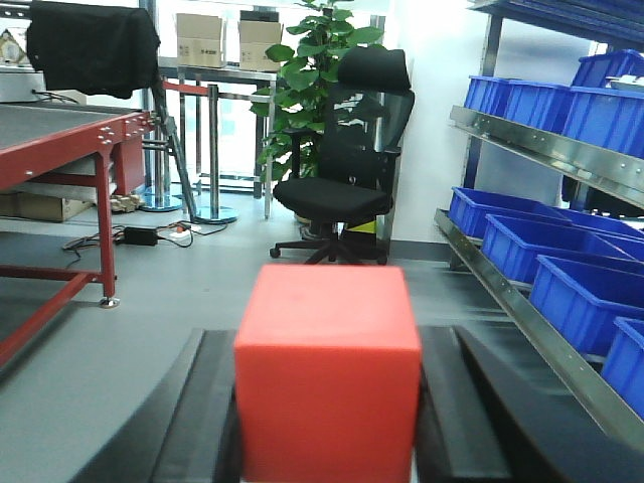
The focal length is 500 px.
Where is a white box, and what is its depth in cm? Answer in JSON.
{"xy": [199, 32], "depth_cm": 310.3}
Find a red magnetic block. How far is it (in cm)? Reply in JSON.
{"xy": [327, 344], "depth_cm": 8.4}
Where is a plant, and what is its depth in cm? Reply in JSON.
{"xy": [307, 72], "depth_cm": 294.6}
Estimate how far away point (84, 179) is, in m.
2.017
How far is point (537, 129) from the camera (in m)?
1.687
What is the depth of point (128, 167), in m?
2.255
